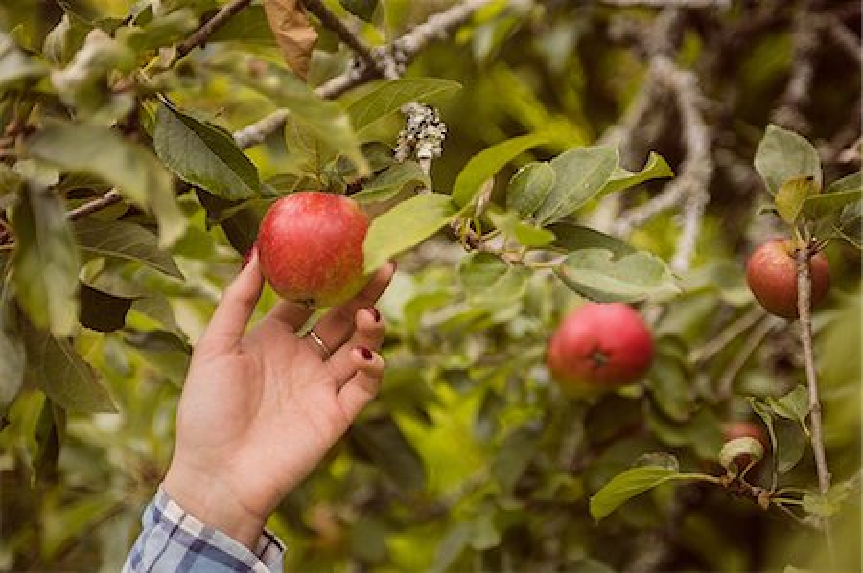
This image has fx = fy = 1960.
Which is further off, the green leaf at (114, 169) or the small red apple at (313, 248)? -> Looks like the small red apple.
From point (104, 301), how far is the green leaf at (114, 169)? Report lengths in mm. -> Approximately 280 mm.
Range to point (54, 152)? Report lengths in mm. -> About 876 mm from the camera.
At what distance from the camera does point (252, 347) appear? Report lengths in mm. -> The camera is 1119 mm from point (252, 347).
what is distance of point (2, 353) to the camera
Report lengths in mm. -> The depth is 989 mm.
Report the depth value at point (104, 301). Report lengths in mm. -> 1117 mm, roughly.
